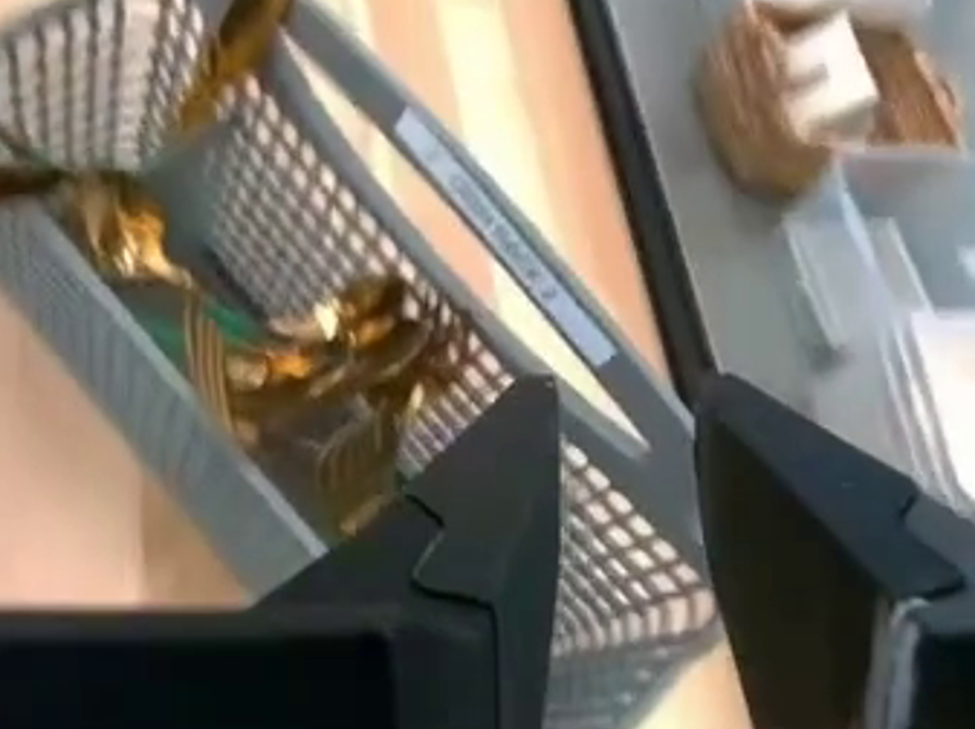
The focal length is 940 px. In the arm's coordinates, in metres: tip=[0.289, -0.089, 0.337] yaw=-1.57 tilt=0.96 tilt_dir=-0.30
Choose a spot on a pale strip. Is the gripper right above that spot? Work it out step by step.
Pale strip: at (478, 215)
Spot straight below the gripper: (230, 716)
Gap right in the image ≈ 0.027 m
Gap up in the image ≈ 0.124 m
Image right, in the arm's axes = (cos(yaw), sin(yaw)) = (cos(-1.57), sin(-1.57)) = (0.001, -1.000)
Image up, in the arm's axes = (-sin(yaw), cos(yaw)) = (1.000, 0.001)
Move = gap right × image right + gap up × image up = 0.027 × (0.001, -1.000) + 0.124 × (1.000, 0.001) = (0.124, -0.027) m
Goal = tip + move = (0.289, -0.089) + (0.124, -0.027) = (0.413, -0.116) m
Distance to move = √(0.124² + (-0.027)²) = 0.127 m
Lined up (within 0.02 m)? 0.127 ≥ 0.02, so no
